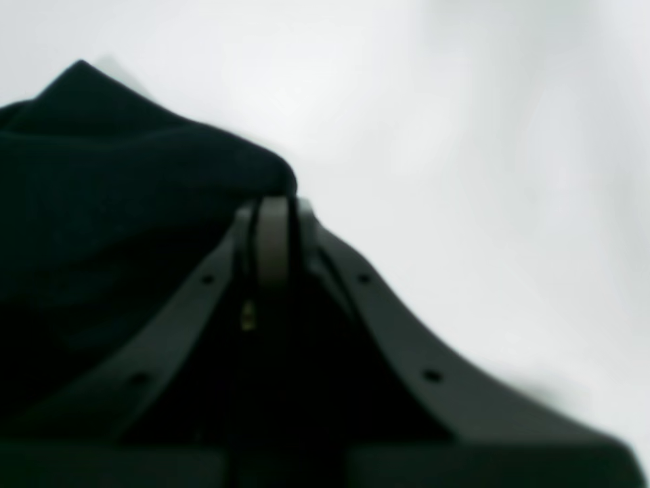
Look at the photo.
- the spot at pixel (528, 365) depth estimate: 12.3 cm
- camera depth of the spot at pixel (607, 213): 12.0 cm
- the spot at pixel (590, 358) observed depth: 12.1 cm
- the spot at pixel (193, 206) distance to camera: 12.1 cm
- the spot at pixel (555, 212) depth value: 12.2 cm
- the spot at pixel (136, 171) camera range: 12.0 cm
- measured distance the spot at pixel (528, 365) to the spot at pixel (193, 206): 11.9 cm
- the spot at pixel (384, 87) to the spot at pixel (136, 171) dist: 8.9 cm
